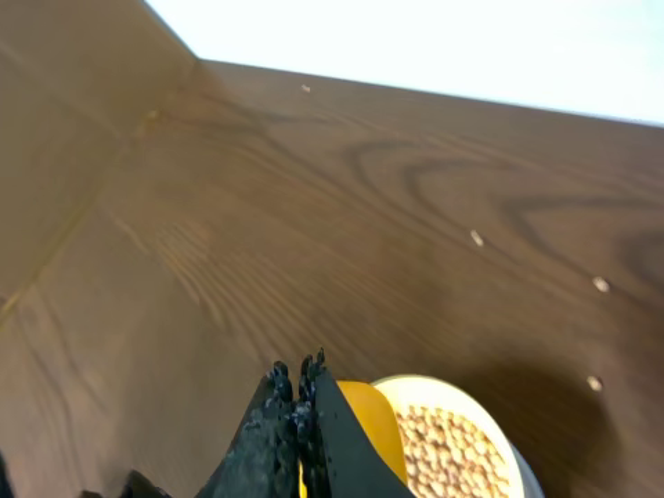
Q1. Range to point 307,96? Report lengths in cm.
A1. 62.9

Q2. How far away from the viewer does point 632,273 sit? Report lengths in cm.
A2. 34.0

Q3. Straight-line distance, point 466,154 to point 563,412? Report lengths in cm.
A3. 24.5

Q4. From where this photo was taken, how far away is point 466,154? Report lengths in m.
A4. 0.455

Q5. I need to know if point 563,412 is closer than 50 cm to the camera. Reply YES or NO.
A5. YES

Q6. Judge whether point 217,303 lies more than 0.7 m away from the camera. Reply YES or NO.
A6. NO

